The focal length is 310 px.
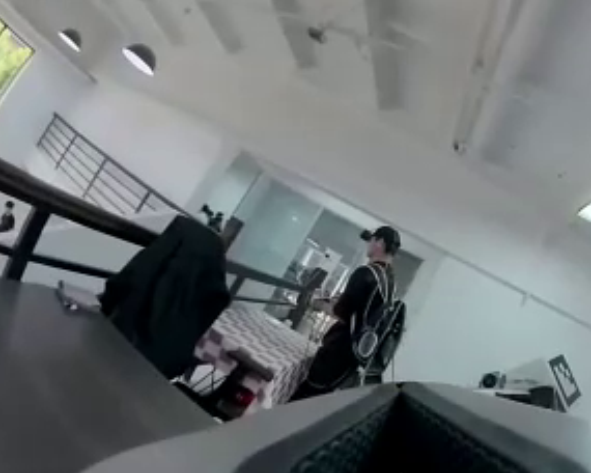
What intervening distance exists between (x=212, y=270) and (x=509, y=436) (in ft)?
4.46

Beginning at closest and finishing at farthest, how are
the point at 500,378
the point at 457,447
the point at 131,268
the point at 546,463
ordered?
the point at 546,463
the point at 457,447
the point at 500,378
the point at 131,268

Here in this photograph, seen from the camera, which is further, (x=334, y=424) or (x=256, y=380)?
(x=256, y=380)

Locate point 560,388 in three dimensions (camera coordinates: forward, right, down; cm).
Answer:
(21.6, 24.8, 15.9)

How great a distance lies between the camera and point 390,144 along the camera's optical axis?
390.4cm

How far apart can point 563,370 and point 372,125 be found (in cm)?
421.3

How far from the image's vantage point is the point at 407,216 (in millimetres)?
3642

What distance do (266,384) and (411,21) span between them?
2999 millimetres

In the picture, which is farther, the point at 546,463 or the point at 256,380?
the point at 256,380

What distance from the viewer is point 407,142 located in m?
3.83

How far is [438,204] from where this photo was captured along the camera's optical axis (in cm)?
352.2

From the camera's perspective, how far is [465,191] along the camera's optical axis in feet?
11.23

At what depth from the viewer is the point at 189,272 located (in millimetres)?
1266

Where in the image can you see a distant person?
[366,301]

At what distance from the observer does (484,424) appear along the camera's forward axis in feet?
0.21

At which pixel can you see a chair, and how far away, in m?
(169, 291), 1.202 m

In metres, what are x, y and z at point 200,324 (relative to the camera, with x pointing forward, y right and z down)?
(1.356, -0.410, 0.365)

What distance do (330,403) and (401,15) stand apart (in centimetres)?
319.3

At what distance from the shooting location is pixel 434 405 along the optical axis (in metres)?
0.08
